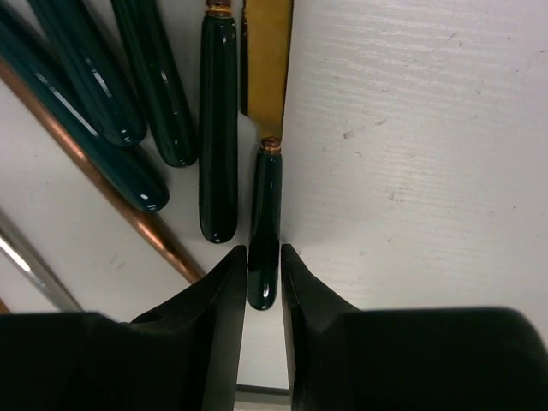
Query: Keeping the dark green handle @ <145, 40> where it is, which way must the thin dark handle @ <263, 259> be moved to reach it, right or left?
(1) right (2) left
Result: (2) left
Query: Is the thin dark handle @ <263, 259> narrow enough for gripper fingers that max out at 3 centimetres?
(1) No (2) Yes
Result: (2) Yes
Query: Up or down in the image: which way must the dark green handle @ <145, 40> move to reach the thin dark handle @ <263, 259>?
(1) down (2) up
Result: (1) down
